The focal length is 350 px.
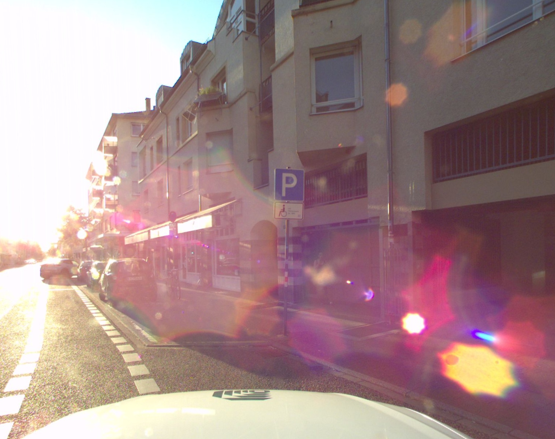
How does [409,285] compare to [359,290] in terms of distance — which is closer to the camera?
[409,285]

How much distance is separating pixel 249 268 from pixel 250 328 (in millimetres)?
5520

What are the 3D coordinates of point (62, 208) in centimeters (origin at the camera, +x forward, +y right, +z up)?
(3412, -2228, 125)

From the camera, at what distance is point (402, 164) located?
7.81 meters

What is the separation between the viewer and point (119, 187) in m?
35.6

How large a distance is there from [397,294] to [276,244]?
263 inches

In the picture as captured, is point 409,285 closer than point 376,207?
Yes

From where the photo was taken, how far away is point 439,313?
7.95 metres

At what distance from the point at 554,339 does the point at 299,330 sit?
4.15 metres

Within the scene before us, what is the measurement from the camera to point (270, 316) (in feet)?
28.1

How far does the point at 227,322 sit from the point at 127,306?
4.62 metres

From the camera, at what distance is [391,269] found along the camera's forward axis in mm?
7674

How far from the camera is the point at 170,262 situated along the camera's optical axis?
20.3 meters

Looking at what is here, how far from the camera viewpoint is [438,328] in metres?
6.94

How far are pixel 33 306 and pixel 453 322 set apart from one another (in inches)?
474

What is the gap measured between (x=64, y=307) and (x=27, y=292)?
6767mm

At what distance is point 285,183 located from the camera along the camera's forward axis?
22.2 ft

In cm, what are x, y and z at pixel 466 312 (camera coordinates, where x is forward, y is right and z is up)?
(804, 406, -204)

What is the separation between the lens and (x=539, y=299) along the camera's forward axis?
9.91 metres

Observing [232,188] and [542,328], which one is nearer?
[542,328]

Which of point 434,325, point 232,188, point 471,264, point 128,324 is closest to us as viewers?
point 434,325

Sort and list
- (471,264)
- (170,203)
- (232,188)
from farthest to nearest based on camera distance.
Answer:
(170,203), (232,188), (471,264)

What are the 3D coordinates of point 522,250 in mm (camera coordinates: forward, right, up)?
(10354, 6552, -874)
